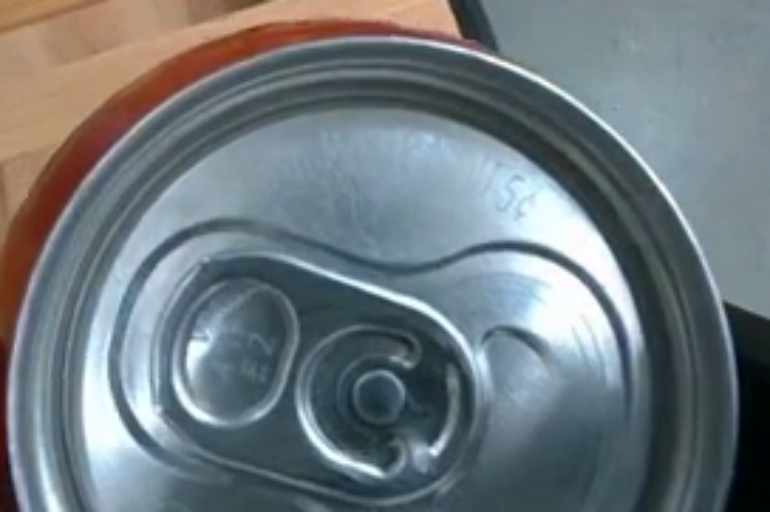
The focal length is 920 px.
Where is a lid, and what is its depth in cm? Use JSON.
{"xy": [372, 371], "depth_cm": 6.7}
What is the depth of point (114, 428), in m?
0.07
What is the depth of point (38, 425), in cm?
6.6
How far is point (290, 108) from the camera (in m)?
0.07
